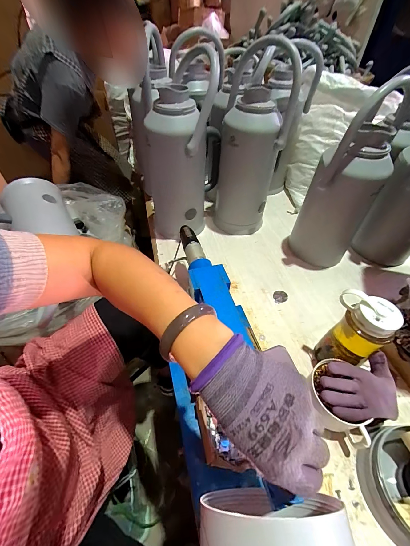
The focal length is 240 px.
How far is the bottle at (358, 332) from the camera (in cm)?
47.2
